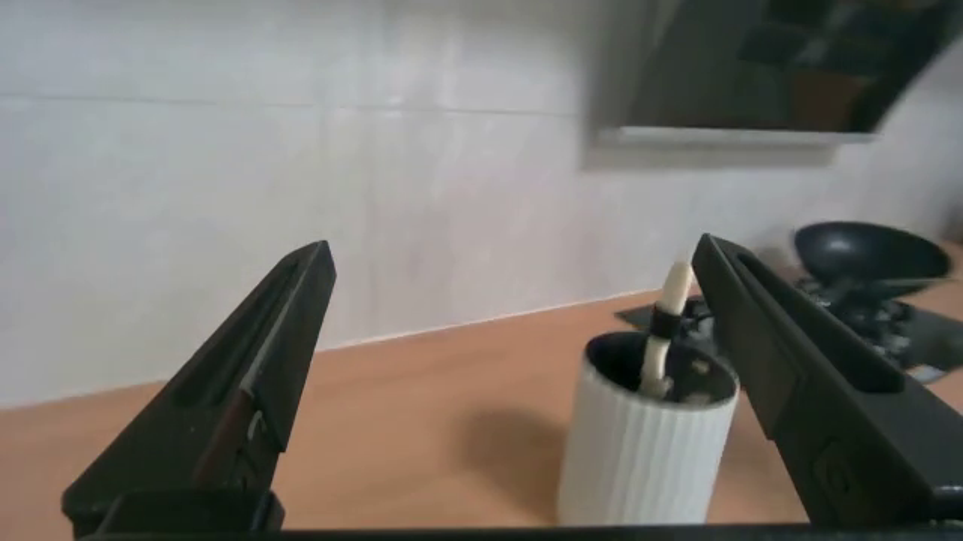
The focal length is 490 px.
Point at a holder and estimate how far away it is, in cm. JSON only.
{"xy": [647, 451], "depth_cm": 44.6}
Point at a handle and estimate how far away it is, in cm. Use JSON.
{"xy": [670, 308], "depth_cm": 42.4}
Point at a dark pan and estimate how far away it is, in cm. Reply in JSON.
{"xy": [873, 256], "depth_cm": 120.2}
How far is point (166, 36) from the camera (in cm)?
59.2
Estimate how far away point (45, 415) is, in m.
0.610
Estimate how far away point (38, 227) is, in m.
0.604
